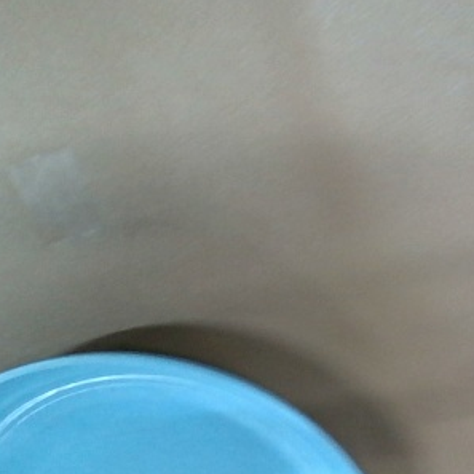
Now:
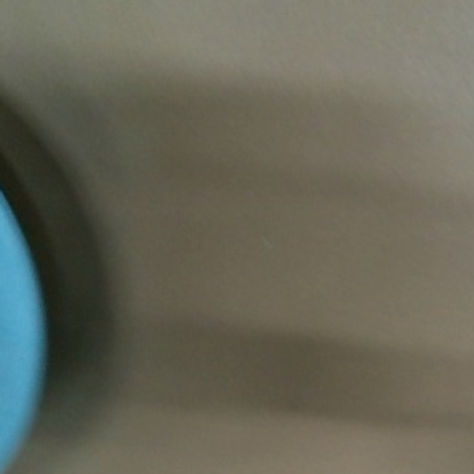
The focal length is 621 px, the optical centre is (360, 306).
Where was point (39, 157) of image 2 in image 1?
[328, 387]
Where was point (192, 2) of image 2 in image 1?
[432, 211]
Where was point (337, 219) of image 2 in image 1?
out of view
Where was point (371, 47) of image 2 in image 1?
out of view
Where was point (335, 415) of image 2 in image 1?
out of view
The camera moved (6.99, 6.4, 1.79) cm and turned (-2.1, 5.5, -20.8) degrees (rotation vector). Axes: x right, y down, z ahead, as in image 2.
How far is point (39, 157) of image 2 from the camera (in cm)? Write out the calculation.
Same point in image 1: (328, 387)
Lens distortion: small
With the camera's turn undone = (328, 387) rotated by (2.1, -5.5, 20.8) degrees = (246, 338)
Parallax in x = 246 - 39 = 207 px
Pixels from centre = 246 - 360 = -114 px
Depth = (focal length × move right - pixels from centre × move ahead) / parallax = (621 × 6.99 - (-114) × 1.79) / 207 = (4340.79 - (-204.06)) / 207 = 4544.85 / 207 = 22.0 cm
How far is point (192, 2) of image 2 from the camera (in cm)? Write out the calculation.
Same point in image 1: (432, 211)
Lens distortion: small
With the camera's turn undone = (432, 211) rotated by (2.1, -5.5, 20.8) degrees = (407, 210)
Parallax in x = 407 - 192 = 215 px
Pixels from centre = 407 - 360 = 47 px
Depth = (focal length × move right - pixels from centre × move ahead) / parallax = (621 × 6.99 - 47 × 1.79) / 215 = (4340.79 - 84.13) / 215 = 4256.66 / 215 = 19.8 cm
